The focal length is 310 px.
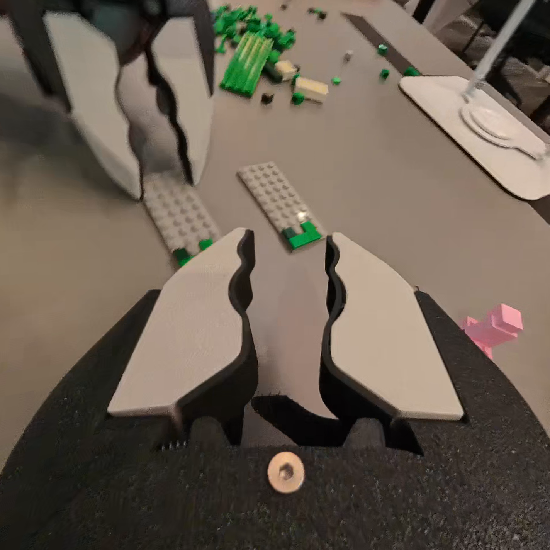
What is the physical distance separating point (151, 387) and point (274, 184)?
19.4 centimetres

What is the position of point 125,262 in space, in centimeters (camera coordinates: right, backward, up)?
(-8.4, -18.0, 0.9)

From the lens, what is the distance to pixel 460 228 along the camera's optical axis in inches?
10.54

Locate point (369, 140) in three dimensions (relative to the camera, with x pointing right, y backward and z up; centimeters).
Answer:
(9.7, -30.4, 13.9)

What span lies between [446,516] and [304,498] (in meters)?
0.020

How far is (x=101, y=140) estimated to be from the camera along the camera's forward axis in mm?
170

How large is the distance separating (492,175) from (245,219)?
11.55 inches

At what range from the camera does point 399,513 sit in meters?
0.047

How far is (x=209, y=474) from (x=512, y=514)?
0.048 metres

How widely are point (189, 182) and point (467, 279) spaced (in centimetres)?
22.3

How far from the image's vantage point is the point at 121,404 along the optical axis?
0.066m

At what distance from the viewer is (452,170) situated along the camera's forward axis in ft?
1.034

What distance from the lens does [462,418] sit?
6.1 centimetres

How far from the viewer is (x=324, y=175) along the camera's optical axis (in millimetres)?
259

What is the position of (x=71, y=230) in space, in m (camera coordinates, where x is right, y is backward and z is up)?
(-0.115, -0.182, 0.027)

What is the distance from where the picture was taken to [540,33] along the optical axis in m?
1.582

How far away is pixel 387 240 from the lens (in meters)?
0.238
